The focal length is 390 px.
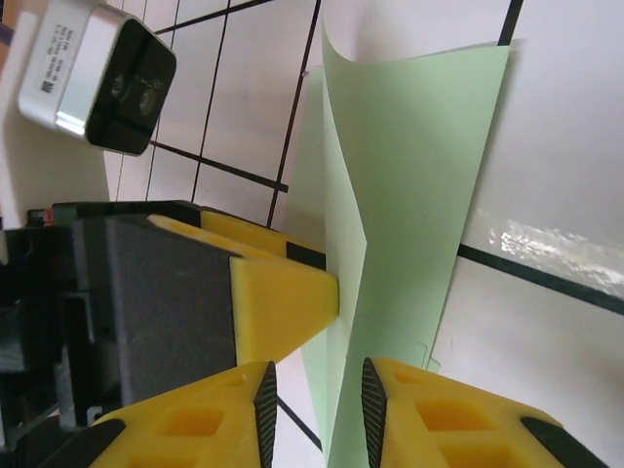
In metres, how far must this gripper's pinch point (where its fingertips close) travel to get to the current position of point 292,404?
0.099

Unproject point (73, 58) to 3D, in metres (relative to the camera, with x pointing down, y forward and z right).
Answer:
(-0.055, 0.117, -0.073)

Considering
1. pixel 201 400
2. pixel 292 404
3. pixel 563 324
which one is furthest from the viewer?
pixel 292 404

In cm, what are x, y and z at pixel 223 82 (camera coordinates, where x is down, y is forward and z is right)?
(-10.3, 25.3, -5.8)

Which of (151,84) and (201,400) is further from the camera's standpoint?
(151,84)

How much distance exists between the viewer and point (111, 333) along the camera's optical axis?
0.355ft

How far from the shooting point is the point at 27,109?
12.0 centimetres

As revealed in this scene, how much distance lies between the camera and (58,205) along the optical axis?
0.118 metres

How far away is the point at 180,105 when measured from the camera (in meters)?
0.306

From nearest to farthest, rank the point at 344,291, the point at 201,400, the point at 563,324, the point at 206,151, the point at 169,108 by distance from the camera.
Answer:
the point at 201,400 < the point at 563,324 < the point at 344,291 < the point at 206,151 < the point at 169,108

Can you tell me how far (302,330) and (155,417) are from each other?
0.185 feet

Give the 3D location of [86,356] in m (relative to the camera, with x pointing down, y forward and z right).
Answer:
(0.035, 0.114, -0.067)

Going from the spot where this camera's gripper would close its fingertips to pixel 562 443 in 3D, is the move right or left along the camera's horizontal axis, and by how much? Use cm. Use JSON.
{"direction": "right", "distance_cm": 3.5}

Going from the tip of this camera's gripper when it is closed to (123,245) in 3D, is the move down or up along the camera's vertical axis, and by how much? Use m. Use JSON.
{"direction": "up", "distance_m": 0.033}

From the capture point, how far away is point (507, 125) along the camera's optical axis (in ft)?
0.372

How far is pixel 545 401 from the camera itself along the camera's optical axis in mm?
102

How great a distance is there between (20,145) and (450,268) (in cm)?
14.5

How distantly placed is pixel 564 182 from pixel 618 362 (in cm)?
4.6

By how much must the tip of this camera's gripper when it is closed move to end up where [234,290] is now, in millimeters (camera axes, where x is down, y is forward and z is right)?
(-21, 8, -22)

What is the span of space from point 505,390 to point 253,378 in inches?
2.99

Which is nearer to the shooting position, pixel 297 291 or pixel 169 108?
pixel 297 291

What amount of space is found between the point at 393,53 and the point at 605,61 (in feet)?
0.235

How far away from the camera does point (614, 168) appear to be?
0.093 metres

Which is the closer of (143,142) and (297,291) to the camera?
(297,291)

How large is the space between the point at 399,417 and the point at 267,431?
0.036 m

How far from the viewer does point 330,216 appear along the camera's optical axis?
0.538 feet

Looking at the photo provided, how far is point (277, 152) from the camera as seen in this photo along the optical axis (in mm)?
202
